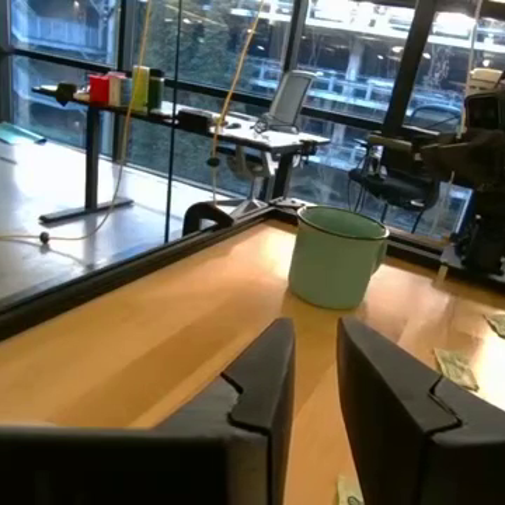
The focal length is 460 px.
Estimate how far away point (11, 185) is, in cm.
336.9
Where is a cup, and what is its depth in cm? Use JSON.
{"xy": [340, 239], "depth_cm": 50.1}
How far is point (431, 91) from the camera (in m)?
2.837
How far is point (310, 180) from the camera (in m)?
3.468
